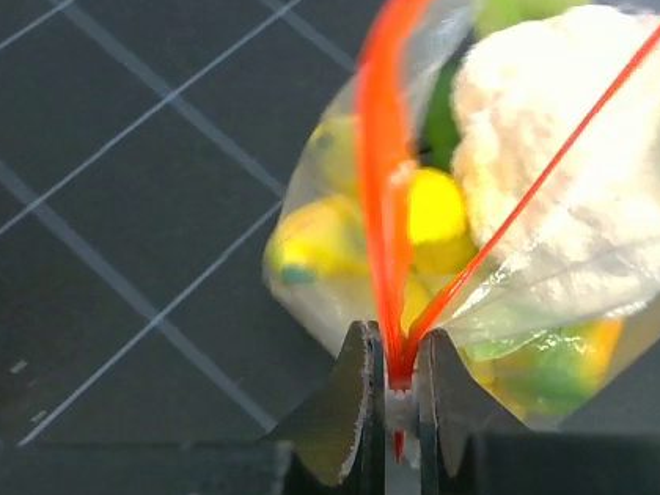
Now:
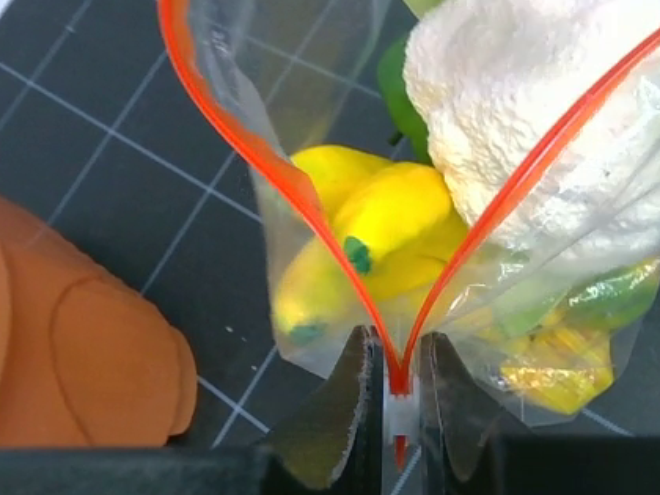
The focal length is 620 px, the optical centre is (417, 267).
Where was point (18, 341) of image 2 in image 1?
out of view
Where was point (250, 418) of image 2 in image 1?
hidden
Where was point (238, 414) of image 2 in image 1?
hidden
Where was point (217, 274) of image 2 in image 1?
[18, 302]
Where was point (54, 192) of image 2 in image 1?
out of view
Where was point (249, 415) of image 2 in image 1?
hidden
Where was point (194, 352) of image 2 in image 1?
out of view
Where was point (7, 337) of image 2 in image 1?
out of view
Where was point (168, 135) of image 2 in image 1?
out of view
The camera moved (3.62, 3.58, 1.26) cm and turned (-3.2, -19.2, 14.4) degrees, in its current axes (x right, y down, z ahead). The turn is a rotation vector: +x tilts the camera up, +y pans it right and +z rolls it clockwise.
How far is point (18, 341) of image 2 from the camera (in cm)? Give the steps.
In image 1: out of view, so can't triangulate
Depth by eye ≈ 24.1 cm
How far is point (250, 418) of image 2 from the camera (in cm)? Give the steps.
In image 1: hidden, so can't triangulate
Depth by eye ≈ 36.4 cm
